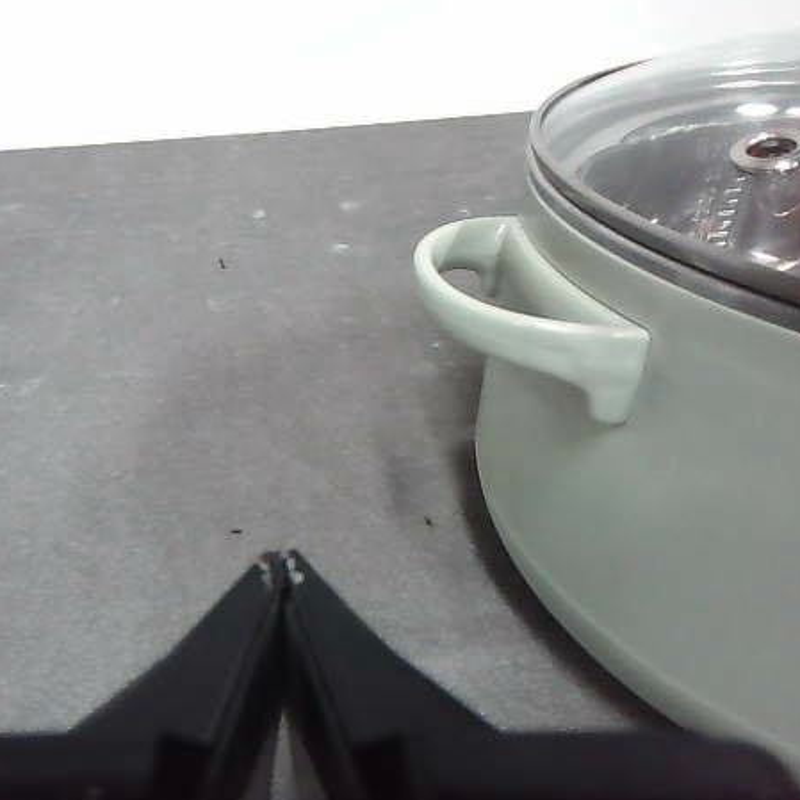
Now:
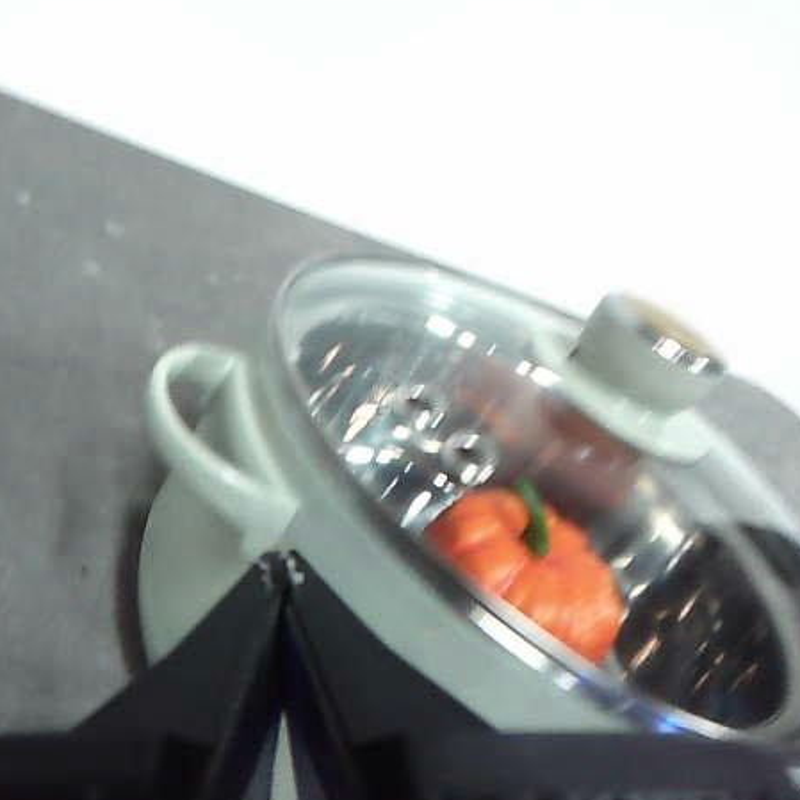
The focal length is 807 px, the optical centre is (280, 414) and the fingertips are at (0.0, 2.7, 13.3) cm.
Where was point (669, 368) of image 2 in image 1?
out of view
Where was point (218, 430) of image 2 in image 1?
[515, 299]
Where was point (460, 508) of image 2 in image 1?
out of view
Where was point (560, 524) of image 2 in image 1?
out of view
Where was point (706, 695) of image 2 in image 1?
out of view
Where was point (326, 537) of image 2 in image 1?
[710, 352]
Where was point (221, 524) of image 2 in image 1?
[557, 391]
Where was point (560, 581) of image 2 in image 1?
out of view
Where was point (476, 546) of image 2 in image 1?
out of view
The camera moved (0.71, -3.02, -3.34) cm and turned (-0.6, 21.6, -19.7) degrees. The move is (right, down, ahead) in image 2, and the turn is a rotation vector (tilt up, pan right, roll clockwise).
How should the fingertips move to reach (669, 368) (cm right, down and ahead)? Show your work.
Same point in image 1: out of view, so can't triangulate
Depth ≈ 25.8 cm
Right of the camera = (x - centre x) × depth / focal length = (669 - 280) × 25.8 / 807 = 12.4 cm
Down from the camera = (y - centre y) × depth / focal length = (368 - 414) × 25.8 / 807 = -1.5 cm
From the fingertips = (right, down, depth) - fingertips = (12.4, -1.5, 25.8) - (0.0, 2.7, 13.3) = (12.4, -4.2, 12.5) cm
Is that point where the fingertips would close? no
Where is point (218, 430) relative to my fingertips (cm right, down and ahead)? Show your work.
Same point in image 1: (515, 299)
Lens distortion: small
Corrected for the turn = (515, 299) rotated by (0.6, -21.6, 19.7) degrees = (235, 327)
Disparity in y = 327 - 430 = -103 px
Pixels from centre = 327 - 414 = -87 px
Depth = (focal length × move down - pixels from centre × move ahead) / disparity = (807 × (-3.02) - (-87) × (-3.34)) / (-103) = (-2437.14 - 290.58) / (-103) = -2727.72 / (-103) = 26.5 cm
Right of the camera = (x - centre x) × depth / focal length = (218 - 280) × 26.5 / 807 = -2.0 cm
Down from the camera = (y - centre y) × depth / focal length = (430 - 414) × 26.5 / 807 = 0.5 cm
From the fingertips = (right, down, depth) - fingertips = (-2.0, 0.5, 26.5) - (0.0, 2.7, 13.3) = (-2.0, -2.2, 13.2) cm
Is that point where the fingertips would close? no
